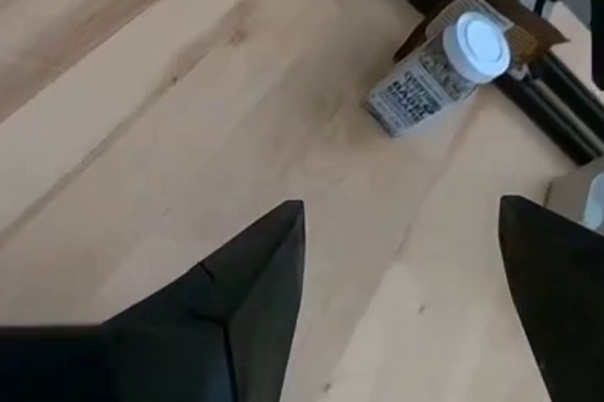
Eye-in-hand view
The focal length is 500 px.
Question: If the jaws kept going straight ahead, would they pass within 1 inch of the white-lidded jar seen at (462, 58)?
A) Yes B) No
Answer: B)

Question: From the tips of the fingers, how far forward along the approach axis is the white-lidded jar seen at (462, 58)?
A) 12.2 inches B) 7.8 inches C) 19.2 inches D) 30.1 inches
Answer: B)

